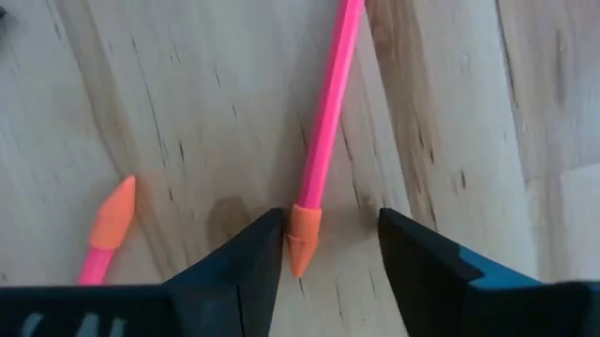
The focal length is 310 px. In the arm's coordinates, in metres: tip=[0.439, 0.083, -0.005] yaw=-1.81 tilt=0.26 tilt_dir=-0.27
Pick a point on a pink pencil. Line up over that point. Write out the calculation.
Pink pencil: at (305, 221)
Where the gripper would land: (335, 220)
Gap right in the image ≈ -0.011 m
Gap up in the image ≈ 0.002 m
Image right, in the arm's axes = (cos(yaw), sin(yaw)) = (cos(-1.81), sin(-1.81)) = (-0.237, -0.972)
Image up, in the arm's axes = (-sin(yaw), cos(yaw)) = (0.972, -0.237)
Move = gap right × image right + gap up × image up = -0.011 × (-0.237, -0.972) + 0.002 × (0.972, -0.237) = (0.005, 0.010) m
Target = tip + move = (0.439, 0.083) + (0.005, 0.010) = (0.444, 0.093) m
Length of the move = √(0.005² + 0.010²) = 0.011 m
Lined up to begin with (within 0.02 m)? 0.011 < 0.02, so yes
